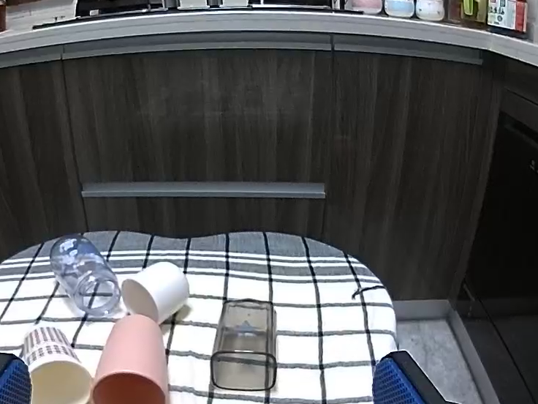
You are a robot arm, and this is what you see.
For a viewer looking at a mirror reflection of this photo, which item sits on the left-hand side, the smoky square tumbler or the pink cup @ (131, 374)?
the smoky square tumbler
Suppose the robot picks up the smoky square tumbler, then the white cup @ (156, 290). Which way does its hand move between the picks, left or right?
left
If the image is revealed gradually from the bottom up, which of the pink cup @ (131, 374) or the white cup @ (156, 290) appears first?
the pink cup
